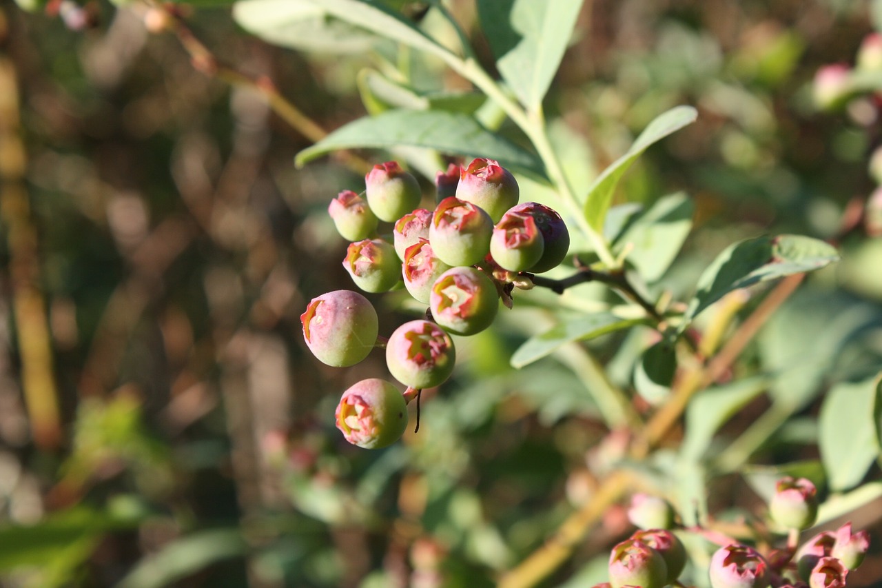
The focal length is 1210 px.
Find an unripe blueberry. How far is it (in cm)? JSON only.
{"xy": [340, 327], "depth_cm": 16.2}
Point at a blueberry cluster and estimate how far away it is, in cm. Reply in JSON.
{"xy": [431, 272], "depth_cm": 16.0}
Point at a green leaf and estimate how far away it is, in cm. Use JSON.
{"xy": [427, 137], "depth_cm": 18.3}
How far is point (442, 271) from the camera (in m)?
0.161
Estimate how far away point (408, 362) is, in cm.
15.7
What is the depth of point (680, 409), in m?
0.246
